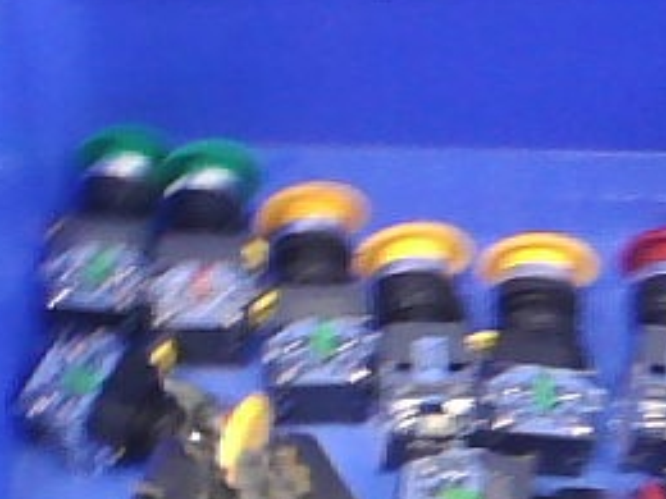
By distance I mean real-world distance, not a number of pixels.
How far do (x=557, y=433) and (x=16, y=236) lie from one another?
18.2 centimetres

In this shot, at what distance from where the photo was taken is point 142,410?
39.2 cm

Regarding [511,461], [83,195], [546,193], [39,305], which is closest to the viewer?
[511,461]

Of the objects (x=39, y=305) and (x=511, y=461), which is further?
(x=39, y=305)

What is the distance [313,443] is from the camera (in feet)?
0.370

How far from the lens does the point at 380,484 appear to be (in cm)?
40.7

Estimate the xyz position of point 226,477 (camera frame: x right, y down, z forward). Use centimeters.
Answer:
(-0.9, 2.0, 10.9)

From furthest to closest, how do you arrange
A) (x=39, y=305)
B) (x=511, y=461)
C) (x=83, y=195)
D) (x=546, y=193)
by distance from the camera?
(x=546, y=193) → (x=83, y=195) → (x=39, y=305) → (x=511, y=461)

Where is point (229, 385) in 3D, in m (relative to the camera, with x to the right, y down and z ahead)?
(-0.036, 0.046, 0.428)

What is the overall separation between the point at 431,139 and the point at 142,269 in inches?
5.22

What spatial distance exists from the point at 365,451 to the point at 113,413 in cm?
8.5

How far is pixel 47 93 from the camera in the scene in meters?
0.434

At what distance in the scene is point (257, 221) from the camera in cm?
44.7

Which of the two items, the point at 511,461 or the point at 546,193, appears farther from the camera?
the point at 546,193

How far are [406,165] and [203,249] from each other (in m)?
0.101

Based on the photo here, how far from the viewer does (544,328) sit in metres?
0.417

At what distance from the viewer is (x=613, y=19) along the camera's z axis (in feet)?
1.461

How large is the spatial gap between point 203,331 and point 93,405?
4.6 centimetres

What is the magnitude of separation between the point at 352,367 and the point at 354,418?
2.3 centimetres

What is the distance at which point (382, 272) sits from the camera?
42.6 centimetres

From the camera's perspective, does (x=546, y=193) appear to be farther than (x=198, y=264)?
Yes

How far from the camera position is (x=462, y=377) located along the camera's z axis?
399mm

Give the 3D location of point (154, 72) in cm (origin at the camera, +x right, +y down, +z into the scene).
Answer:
(-6.6, -6.6, 46.2)
